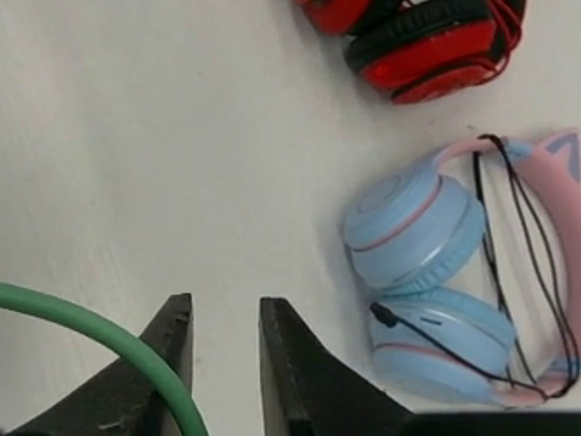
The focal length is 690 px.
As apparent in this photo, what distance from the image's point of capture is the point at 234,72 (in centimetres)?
43.5

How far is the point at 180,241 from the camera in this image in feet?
1.337

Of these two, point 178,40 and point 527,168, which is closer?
point 178,40

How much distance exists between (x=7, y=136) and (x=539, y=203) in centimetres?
36.2

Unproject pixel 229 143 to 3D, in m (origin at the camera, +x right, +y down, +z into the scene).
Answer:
(-0.039, -0.046, 0.427)

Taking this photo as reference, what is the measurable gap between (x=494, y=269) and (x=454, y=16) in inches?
7.08

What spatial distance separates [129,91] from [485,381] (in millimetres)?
265

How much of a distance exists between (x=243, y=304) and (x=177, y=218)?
66 mm

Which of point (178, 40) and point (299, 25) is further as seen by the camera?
point (299, 25)

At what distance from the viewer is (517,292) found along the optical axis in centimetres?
49.5

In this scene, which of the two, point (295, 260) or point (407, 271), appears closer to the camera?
point (407, 271)

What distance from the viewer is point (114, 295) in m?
0.388

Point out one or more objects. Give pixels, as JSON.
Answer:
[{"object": "cable", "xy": [16, 292]}, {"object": "pink cat-ear band", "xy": [580, 234]}]

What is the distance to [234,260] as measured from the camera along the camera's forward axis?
42.0 cm

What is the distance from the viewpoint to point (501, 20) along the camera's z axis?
450 mm

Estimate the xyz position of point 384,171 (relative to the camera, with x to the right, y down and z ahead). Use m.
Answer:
(0.063, -0.031, 0.470)

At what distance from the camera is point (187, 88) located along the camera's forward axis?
1.381 ft

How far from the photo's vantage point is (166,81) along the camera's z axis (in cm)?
41.6
